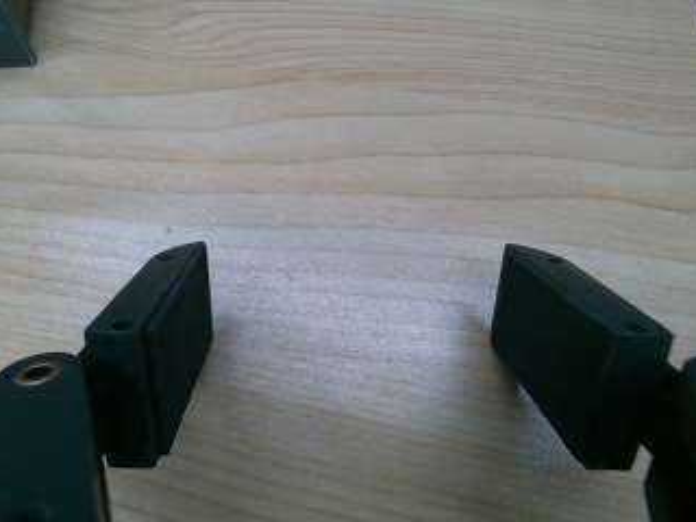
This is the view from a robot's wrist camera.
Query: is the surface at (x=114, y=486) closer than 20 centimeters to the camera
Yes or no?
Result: Yes.
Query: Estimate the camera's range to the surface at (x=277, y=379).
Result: About 10 centimeters.
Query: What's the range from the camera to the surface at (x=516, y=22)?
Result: About 17 centimeters.
